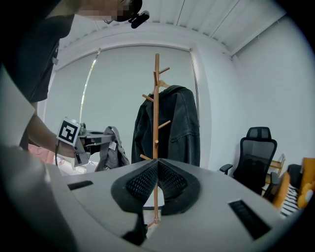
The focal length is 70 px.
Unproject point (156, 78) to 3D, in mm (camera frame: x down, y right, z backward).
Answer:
(-287, -16, -422)

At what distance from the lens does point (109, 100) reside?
2.891ft

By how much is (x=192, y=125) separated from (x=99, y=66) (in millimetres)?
1614

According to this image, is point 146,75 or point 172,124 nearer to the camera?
point 172,124

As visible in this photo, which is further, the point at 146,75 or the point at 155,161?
the point at 146,75

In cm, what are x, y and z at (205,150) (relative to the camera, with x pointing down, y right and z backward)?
(33.7, 60.6, -84.8)

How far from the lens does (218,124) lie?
795 millimetres

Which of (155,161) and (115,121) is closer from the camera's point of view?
(155,161)

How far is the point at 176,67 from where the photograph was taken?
3.288 ft

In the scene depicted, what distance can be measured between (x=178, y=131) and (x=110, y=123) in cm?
92.4

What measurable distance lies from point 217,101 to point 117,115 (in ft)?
4.33

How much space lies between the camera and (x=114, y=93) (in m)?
0.89

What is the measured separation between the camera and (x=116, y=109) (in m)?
0.89

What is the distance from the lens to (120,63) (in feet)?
2.97

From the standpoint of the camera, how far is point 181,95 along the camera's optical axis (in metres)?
0.33

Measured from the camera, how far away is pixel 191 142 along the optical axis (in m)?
0.26

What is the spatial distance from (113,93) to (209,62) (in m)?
1.50
